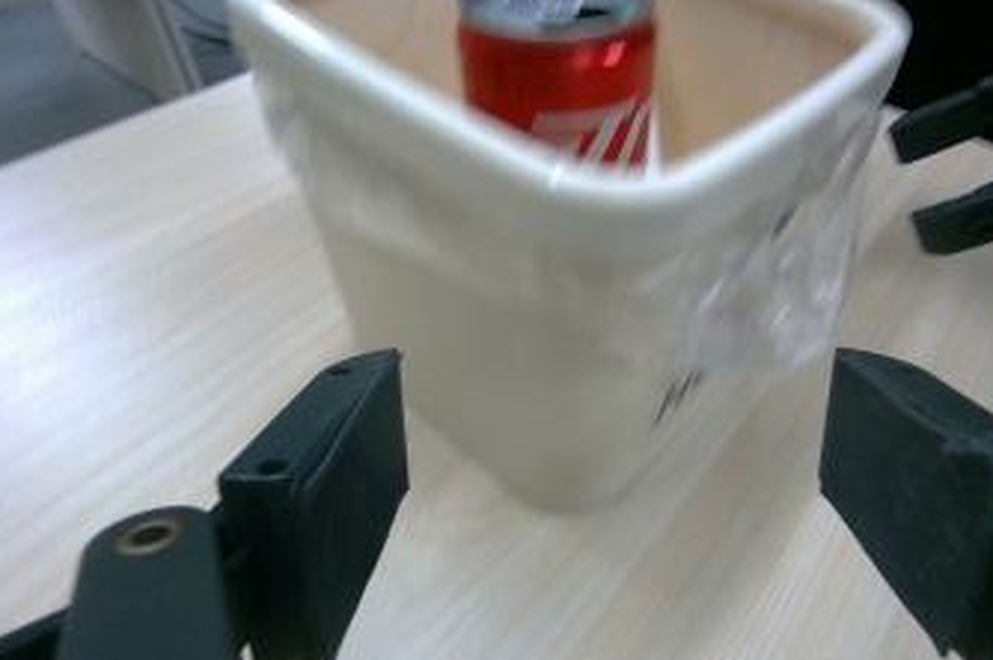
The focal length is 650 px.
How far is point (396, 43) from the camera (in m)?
0.233
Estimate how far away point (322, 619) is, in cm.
7.1
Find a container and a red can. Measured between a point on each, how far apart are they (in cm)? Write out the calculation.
Container: pixel (596, 298), depth ≈ 14.7 cm
Red can: pixel (557, 46), depth ≈ 16.6 cm
Difference in the image plane ≈ 6.8 cm
Depth difference = 16.6 - 14.7 = 1.9 cm
Straight-line distance = √(difference in the image plane² + depth difference²) = √(6.8² + 1.9²) = 7.1 cm
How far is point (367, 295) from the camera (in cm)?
23.2
